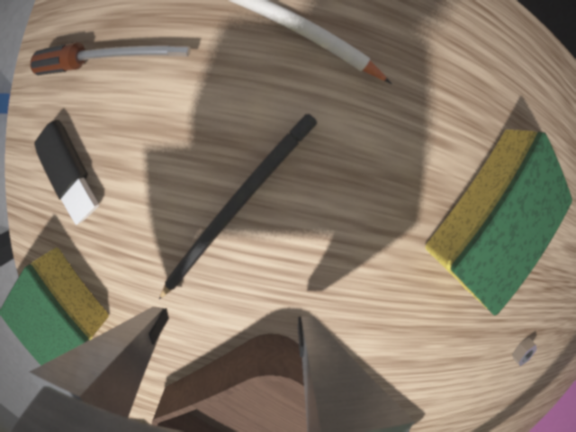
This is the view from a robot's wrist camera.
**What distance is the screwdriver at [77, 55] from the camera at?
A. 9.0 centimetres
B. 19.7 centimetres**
A

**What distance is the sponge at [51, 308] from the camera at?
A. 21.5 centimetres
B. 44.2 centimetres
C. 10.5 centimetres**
C

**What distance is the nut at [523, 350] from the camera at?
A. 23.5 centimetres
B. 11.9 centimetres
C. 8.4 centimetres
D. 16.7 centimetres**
D

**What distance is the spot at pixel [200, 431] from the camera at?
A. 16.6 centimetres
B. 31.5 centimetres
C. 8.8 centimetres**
A

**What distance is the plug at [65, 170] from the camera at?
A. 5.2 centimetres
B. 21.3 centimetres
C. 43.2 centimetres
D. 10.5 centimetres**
D

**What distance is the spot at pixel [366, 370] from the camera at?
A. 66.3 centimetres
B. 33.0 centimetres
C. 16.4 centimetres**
C

